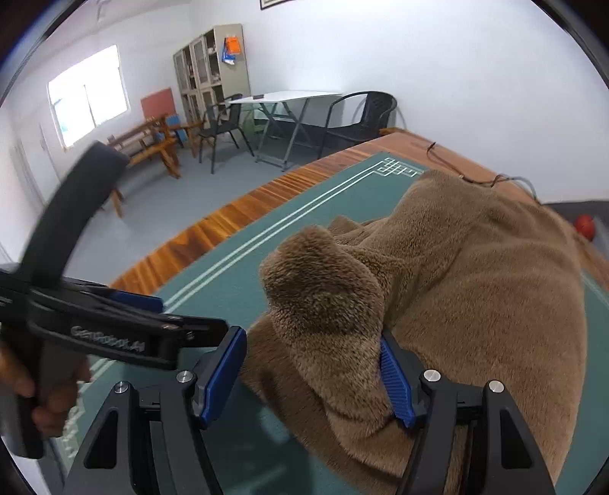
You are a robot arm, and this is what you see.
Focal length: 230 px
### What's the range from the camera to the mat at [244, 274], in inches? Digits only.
9.8

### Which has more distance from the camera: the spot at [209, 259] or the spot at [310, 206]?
spot at [310, 206]

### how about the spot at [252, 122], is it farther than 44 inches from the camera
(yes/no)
yes

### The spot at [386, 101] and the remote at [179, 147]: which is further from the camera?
not visible

